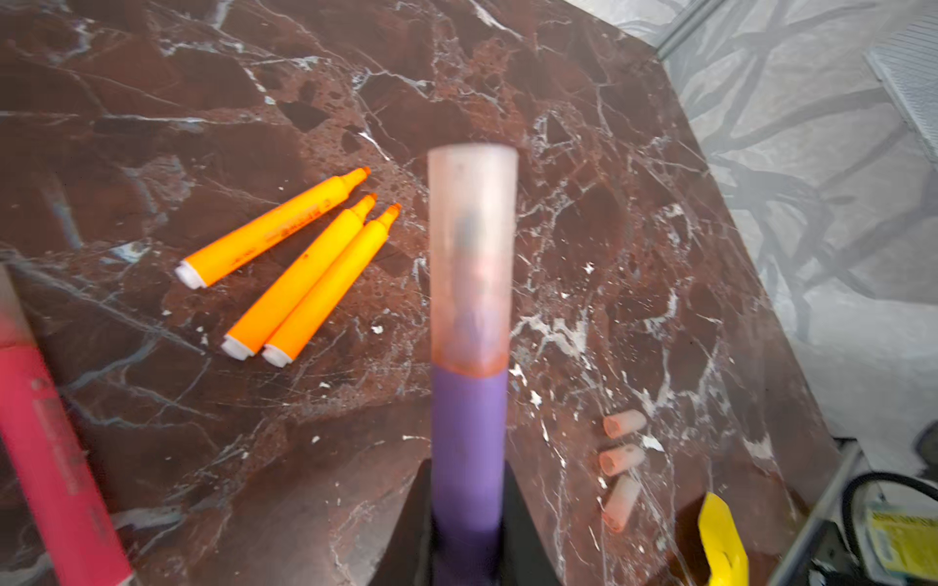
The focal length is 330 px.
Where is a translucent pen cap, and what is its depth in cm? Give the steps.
Position in the image: (474, 172)
Edges: (430, 260), (512, 260)
Size in pixels = 512 − 430 = 82 px
Actual size ≈ 1.4 cm
Depth = focal length × actual size ÷ size in pixels = 330 × 1.4 ÷ 82 = 5.6 cm
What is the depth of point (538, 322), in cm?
27.2
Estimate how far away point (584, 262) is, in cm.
32.5
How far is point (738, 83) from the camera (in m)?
0.59
